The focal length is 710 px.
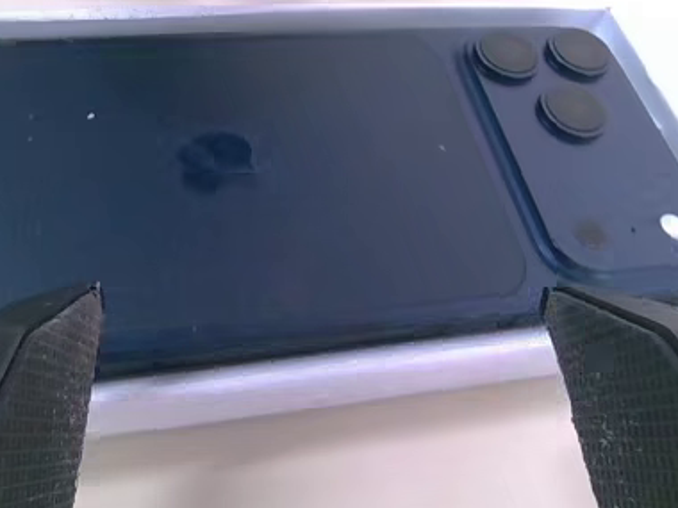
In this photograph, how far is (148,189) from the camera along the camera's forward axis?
0.134 meters

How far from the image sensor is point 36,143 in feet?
0.428

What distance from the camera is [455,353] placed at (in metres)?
0.135

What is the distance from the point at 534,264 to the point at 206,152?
2.75 inches

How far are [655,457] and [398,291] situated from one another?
0.207ft

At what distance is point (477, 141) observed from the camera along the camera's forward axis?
16.4cm

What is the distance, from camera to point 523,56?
17.9 cm

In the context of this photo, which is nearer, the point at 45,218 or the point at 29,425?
the point at 29,425

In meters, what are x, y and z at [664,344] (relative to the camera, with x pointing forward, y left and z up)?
(0.078, -0.034, -0.010)

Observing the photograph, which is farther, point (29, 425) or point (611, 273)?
point (611, 273)

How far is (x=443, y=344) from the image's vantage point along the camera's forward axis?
0.444 ft

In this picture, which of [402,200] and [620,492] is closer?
[620,492]

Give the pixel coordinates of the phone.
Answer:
[289, 196]

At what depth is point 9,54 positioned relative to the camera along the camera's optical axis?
0.486ft

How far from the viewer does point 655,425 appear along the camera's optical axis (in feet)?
0.255

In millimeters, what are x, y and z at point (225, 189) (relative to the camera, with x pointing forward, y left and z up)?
(139, 23, 13)

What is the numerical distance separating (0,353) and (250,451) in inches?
2.83

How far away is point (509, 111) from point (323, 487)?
0.317 feet
